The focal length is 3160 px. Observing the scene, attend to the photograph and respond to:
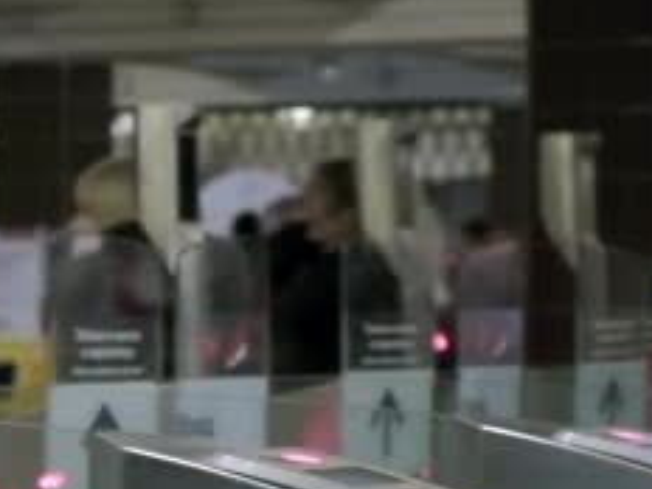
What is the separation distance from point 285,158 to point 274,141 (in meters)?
0.21

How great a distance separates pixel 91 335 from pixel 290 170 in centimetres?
1857

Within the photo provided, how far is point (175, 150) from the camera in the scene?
7829 mm

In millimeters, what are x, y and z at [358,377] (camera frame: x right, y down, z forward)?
(77, 319, 7577)

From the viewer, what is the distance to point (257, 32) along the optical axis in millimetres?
18829

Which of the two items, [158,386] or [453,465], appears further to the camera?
[158,386]

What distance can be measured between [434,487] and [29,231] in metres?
13.7

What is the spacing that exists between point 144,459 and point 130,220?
410 cm

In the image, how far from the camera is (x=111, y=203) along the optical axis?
888cm

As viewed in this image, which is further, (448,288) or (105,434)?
(448,288)

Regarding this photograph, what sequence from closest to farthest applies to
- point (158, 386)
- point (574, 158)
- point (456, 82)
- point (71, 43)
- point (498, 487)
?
point (498, 487) → point (158, 386) → point (574, 158) → point (71, 43) → point (456, 82)

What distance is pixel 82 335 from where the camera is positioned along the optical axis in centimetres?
704

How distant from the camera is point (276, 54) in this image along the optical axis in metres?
20.3

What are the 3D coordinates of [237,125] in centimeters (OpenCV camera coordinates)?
(-73, -98, 2599)

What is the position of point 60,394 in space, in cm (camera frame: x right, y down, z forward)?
(-56, 32, 669)

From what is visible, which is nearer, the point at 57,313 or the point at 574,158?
the point at 57,313

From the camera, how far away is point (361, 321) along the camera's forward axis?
8329mm

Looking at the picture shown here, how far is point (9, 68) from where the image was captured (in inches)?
776

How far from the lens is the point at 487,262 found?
11656 millimetres

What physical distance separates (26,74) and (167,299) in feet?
40.1

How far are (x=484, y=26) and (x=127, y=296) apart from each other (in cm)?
1081

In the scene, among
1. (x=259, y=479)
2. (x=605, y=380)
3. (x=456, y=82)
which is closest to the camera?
(x=259, y=479)

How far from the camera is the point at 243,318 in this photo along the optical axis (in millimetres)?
8022
